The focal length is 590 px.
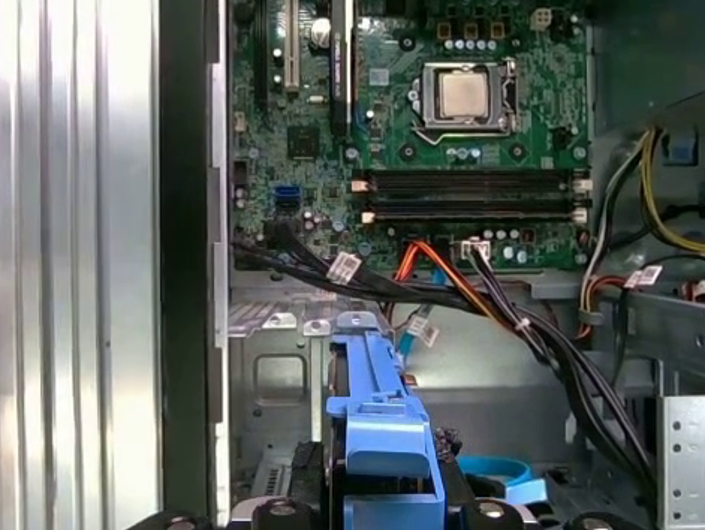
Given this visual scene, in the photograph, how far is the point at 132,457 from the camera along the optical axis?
42.1 cm

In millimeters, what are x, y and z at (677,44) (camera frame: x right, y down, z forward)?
(175, -119, 314)

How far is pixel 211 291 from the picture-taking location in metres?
0.25

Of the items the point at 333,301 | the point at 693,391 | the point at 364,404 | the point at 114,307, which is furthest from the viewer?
the point at 114,307

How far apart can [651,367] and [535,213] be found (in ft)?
0.46

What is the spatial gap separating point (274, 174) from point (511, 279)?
0.587 feet

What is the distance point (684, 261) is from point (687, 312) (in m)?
0.09

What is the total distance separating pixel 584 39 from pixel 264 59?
0.727ft

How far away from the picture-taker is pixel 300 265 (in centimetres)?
34.8

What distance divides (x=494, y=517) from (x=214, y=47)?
211 millimetres

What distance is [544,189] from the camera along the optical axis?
15.79 inches

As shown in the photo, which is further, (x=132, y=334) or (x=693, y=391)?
(x=132, y=334)

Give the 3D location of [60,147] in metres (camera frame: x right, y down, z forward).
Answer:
(-0.207, -0.083, 0.410)

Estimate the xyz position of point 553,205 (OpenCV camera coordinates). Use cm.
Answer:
(13.5, -4.0, 40.0)

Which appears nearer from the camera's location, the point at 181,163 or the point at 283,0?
the point at 181,163

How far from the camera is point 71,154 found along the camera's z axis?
411 mm

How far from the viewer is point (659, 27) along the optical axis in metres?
0.33

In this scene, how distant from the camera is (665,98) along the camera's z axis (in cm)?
32.7

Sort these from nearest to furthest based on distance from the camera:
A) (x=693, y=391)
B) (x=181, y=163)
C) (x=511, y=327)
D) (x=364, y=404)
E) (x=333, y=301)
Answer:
(x=364, y=404)
(x=181, y=163)
(x=693, y=391)
(x=511, y=327)
(x=333, y=301)

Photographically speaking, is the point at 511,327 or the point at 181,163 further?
the point at 511,327

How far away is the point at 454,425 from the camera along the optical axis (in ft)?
1.41

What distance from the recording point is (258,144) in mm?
396

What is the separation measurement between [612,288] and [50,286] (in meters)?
0.38
